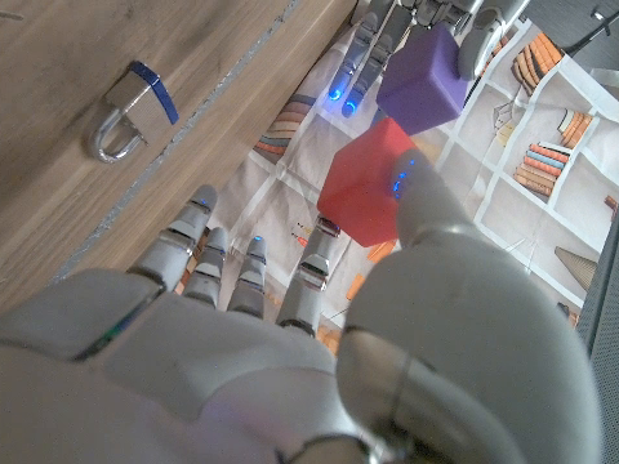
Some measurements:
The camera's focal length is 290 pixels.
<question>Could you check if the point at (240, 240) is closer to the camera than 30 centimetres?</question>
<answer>nope</answer>
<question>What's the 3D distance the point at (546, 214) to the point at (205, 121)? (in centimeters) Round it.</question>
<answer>81</answer>
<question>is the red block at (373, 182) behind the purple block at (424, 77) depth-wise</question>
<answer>nope</answer>
